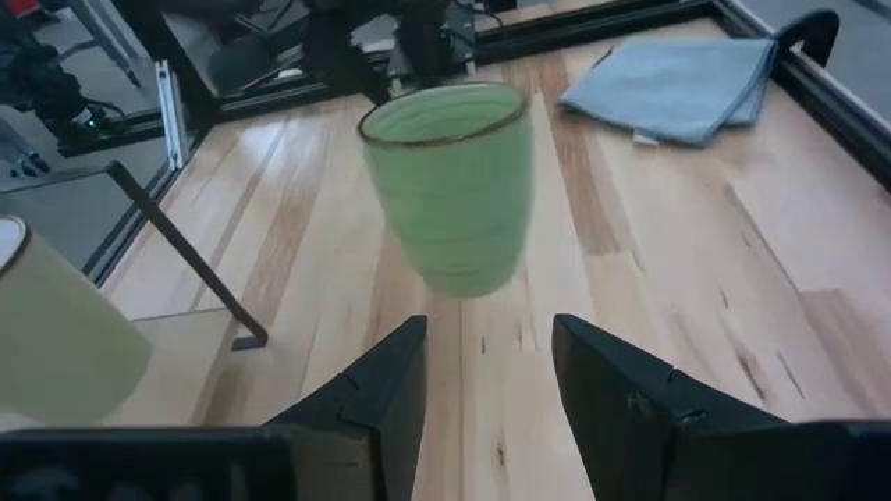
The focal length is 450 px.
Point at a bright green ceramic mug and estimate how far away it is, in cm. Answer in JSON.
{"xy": [465, 176], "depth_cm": 22.6}
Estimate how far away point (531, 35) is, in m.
0.629
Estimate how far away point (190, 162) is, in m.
0.644
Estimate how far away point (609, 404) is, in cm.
7.6
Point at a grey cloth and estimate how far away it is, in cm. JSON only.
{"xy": [673, 88], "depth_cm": 46.2}
